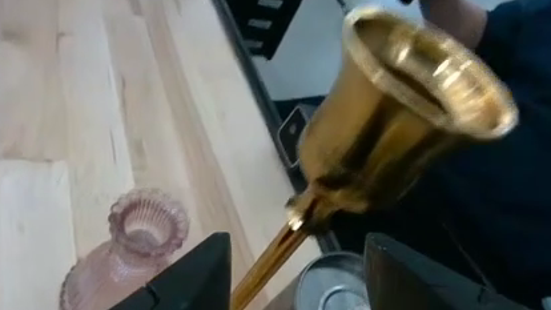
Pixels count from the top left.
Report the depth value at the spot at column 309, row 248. Its depth is about 38.2 cm.
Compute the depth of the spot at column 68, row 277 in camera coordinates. 25.0 cm.
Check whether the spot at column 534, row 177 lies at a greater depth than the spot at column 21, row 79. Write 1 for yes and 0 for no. 1
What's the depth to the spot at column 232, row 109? I'd say 46.8 cm.
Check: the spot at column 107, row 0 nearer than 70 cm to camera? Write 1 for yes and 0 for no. 1
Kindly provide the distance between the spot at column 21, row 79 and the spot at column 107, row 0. It comes to 18.1 cm.
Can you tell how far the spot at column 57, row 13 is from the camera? The depth is 44.6 cm.
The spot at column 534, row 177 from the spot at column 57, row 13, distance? Somewhere around 57.5 cm.
